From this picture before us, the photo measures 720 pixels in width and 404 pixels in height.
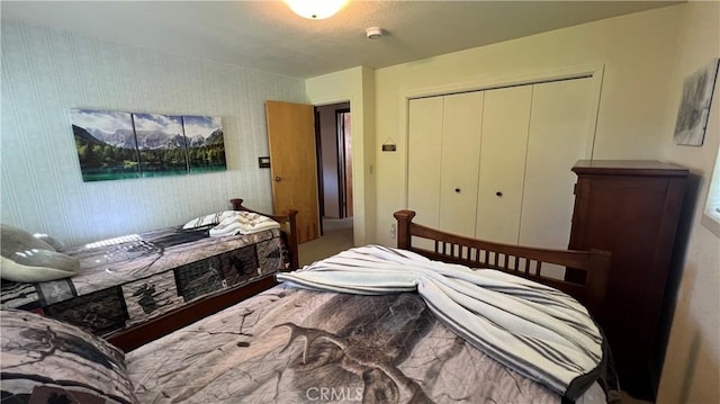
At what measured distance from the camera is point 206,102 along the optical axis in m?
3.03

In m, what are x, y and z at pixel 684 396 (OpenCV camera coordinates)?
(1.39, 0.83, 1.25)

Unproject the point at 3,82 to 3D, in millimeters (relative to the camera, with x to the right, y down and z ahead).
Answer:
(-2473, -828, 2033)

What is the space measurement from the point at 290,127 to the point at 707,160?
11.4ft

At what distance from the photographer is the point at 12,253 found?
1605mm

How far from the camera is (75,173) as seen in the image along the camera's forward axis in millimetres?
2354

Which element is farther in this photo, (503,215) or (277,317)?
(503,215)

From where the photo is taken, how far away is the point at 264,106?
11.5ft

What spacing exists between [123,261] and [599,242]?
9.71 ft

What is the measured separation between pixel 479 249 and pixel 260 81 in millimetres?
3082

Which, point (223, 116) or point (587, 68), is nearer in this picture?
point (587, 68)

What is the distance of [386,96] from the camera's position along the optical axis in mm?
3482

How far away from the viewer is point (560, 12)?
6.76 feet

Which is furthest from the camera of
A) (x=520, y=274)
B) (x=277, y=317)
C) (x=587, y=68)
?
(x=587, y=68)

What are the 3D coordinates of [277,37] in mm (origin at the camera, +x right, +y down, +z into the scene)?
(-676, -1344, 2395)

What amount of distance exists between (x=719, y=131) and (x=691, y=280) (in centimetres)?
68

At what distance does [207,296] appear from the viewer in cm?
216

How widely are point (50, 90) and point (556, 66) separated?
3.96m

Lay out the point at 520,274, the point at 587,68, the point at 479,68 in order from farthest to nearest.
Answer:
1. the point at 479,68
2. the point at 587,68
3. the point at 520,274

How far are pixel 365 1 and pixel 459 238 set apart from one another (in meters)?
1.56

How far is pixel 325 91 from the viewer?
3.74 m

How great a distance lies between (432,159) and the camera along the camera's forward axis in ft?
10.7

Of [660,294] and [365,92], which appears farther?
[365,92]
